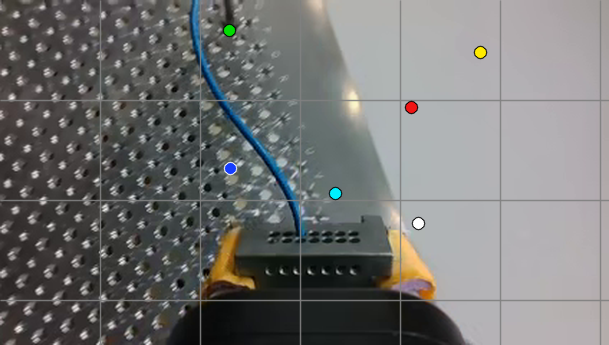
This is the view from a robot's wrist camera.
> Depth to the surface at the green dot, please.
Approximately 13.2 in.
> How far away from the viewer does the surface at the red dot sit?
That's 13.6 in.
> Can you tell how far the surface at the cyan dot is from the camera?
13.0 in.
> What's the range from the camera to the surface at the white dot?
I'd say 13.2 in.
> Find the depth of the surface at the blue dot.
That's 12.8 in.
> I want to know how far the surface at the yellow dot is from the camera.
Maybe 13.9 in.
